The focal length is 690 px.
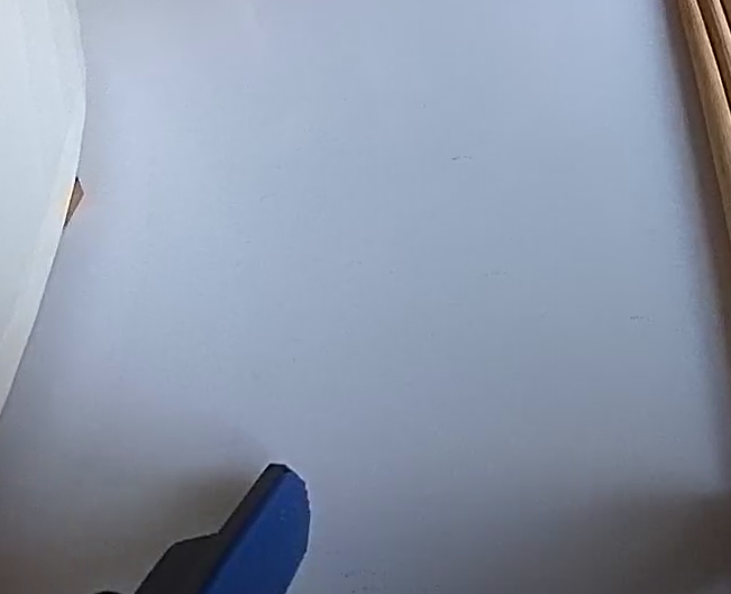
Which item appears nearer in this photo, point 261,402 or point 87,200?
point 261,402

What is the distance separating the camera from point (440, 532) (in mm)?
123

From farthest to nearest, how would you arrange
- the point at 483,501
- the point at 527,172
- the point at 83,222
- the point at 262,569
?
the point at 83,222 → the point at 527,172 → the point at 483,501 → the point at 262,569

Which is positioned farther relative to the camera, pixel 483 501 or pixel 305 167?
pixel 305 167

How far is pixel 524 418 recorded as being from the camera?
128mm

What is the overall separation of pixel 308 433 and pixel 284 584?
0.113 ft

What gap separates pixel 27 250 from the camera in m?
0.143

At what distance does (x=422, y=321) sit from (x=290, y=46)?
93 mm

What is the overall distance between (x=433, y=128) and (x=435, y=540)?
0.094 m

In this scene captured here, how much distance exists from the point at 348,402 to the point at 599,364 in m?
0.051

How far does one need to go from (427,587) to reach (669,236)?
8.8 cm

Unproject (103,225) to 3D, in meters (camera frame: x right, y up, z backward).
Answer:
(-0.070, 0.018, -0.173)

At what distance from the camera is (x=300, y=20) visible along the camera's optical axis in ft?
0.622

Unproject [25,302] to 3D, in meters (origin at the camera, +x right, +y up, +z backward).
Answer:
(-0.081, -0.002, -0.147)

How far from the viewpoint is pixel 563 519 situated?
0.389 ft

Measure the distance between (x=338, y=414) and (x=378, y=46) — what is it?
0.325 ft

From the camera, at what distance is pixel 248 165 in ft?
0.555

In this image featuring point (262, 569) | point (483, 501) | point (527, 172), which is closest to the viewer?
point (262, 569)

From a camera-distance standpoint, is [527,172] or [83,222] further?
[83,222]

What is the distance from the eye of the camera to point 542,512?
0.393 feet

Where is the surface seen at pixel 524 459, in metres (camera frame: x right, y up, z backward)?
(0.029, -0.031, -0.125)

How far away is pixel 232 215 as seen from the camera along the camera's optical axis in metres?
0.164

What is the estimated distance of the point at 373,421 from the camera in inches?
5.31
